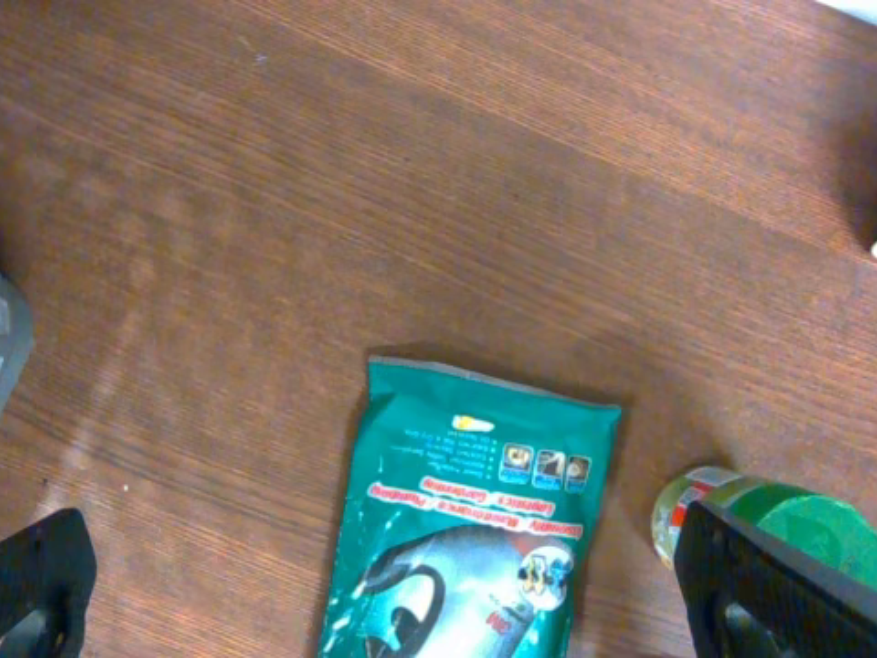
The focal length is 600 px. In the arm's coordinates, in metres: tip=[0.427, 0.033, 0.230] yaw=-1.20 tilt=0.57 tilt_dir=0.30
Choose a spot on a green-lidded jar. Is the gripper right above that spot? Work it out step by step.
Green-lidded jar: at (815, 521)
Spot straight below the gripper: (366, 437)
Offset right in the image ≈ 0.196 m
Offset up in the image ≈ -0.030 m
Image right, in the arm's axes = (cos(yaw), sin(yaw)) = (cos(-1.20), sin(-1.20)) = (0.362, -0.932)
Image up, in the arm's axes = (-sin(yaw), cos(yaw)) = (0.932, 0.362)
Move = offset right × image right + offset up × image up = 0.196 × (0.362, -0.932) + (-0.030) × (0.932, 0.362) = (0.043, -0.194) m
Target = tip + move = (0.427, 0.033) + (0.043, -0.194) = (0.470, -0.161) m
Length of the move = √(0.043² + (-0.194)²) = 0.199 m
Lined up (within 0.02 m)? 0.199 ≥ 0.02, so no
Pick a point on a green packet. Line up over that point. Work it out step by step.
Green packet: at (483, 450)
Spot straight below the gripper: (366, 437)
Offset right in the image ≈ 0.061 m
Offset up in the image ≈ -0.006 m
Image right, in the arm's axes = (cos(yaw), sin(yaw)) = (cos(-1.20), sin(-1.20)) = (0.362, -0.932)
Image up, in the arm's axes = (-sin(yaw), cos(yaw)) = (0.932, 0.362)
Move = offset right × image right + offset up × image up = 0.061 × (0.362, -0.932) + (-0.006) × (0.932, 0.362) = (0.016, -0.059) m
Target = tip + move = (0.427, 0.033) + (0.016, -0.059) = (0.443, -0.026) m
Length of the move = √(0.016² + (-0.059)²) = 0.061 m
Lined up to begin with (within 0.02 m)? 0.061 ≥ 0.02, so no
